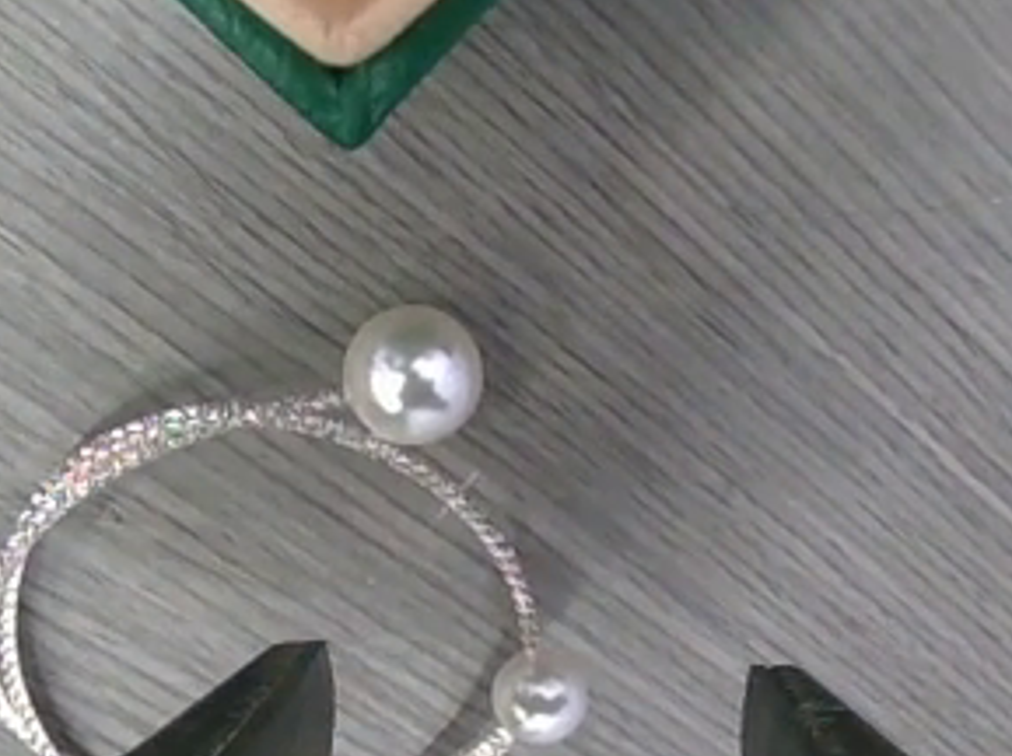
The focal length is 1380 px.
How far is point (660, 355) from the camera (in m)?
0.164
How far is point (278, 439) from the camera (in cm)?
16.2
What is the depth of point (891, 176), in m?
0.157
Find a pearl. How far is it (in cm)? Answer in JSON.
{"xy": [414, 379], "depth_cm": 14.8}
